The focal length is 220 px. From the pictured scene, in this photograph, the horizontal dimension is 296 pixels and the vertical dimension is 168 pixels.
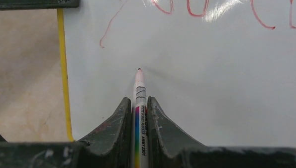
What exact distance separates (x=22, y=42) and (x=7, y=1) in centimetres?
26.9

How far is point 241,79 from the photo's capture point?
0.20 meters

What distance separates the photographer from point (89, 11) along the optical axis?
0.20 m

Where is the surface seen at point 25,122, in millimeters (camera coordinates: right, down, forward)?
(-187, 58, 327)

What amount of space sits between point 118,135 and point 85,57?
0.518 ft

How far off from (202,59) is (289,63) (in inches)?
2.97

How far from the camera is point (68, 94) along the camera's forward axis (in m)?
0.25

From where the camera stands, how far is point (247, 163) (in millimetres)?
33

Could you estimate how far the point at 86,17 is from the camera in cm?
20.6

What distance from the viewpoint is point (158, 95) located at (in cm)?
22.7

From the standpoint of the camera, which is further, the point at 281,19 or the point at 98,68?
the point at 98,68

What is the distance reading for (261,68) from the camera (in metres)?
0.20

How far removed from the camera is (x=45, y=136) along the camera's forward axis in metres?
0.32

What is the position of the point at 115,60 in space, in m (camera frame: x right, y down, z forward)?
(-0.033, -0.024, 0.219)

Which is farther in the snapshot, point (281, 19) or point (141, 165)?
point (281, 19)

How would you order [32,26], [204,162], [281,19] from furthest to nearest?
[32,26]
[281,19]
[204,162]

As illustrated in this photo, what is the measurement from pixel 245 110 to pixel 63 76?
0.644 feet
